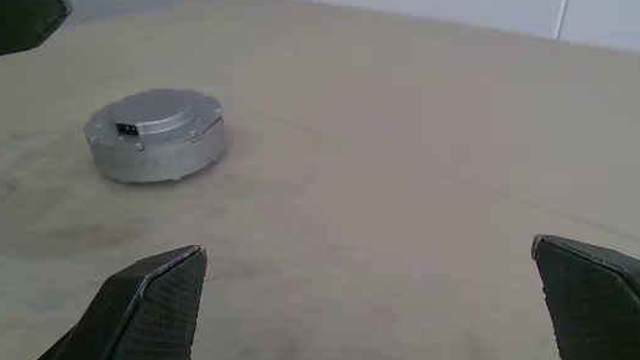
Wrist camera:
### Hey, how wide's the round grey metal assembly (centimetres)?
8.5 centimeters

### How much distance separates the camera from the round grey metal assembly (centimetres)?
30.5 centimeters

